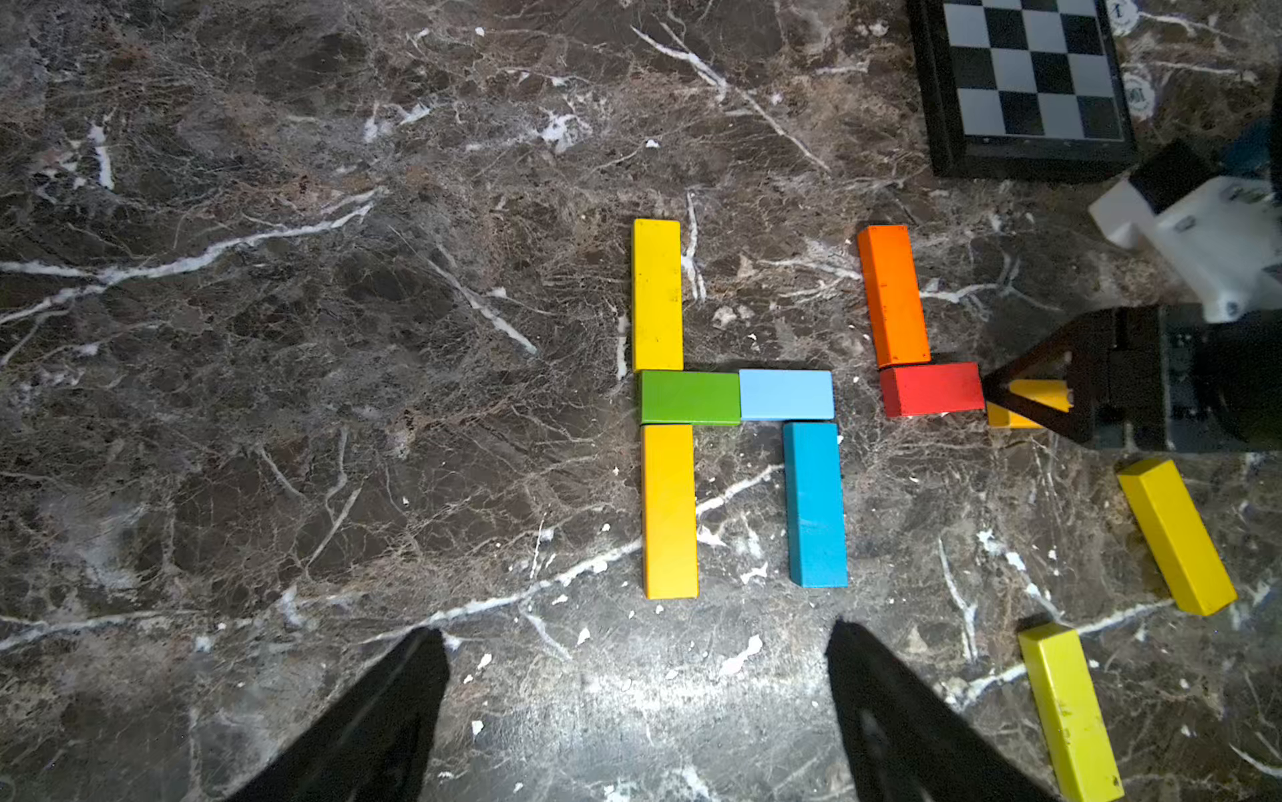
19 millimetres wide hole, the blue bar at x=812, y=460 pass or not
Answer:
no
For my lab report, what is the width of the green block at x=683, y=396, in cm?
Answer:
approximately 2.9 centimetres
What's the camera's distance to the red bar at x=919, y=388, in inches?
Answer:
approximately 11.3 inches
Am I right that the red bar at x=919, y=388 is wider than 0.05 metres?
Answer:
no
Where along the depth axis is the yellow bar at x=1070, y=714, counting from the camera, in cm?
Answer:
approximately 26.8 centimetres
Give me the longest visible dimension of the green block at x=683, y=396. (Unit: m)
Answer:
approximately 0.060 metres
